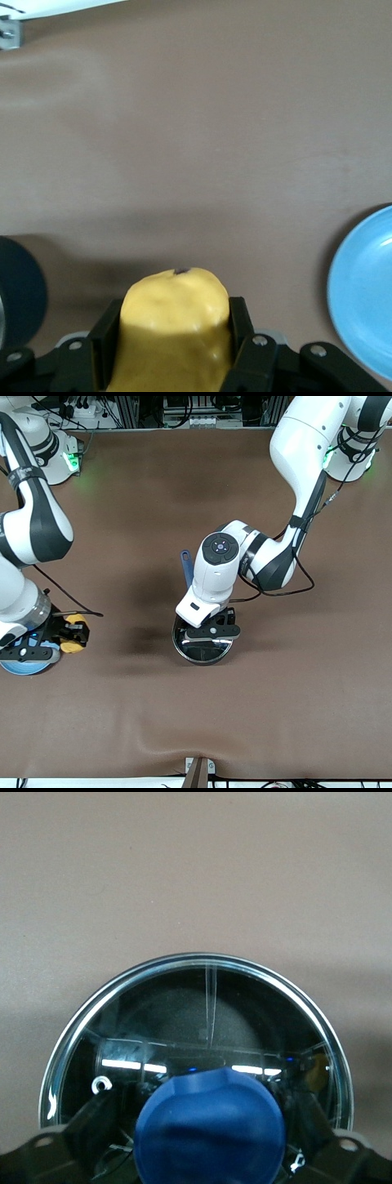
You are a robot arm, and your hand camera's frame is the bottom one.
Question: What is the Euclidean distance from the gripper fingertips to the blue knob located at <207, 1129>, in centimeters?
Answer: ~4.1 cm

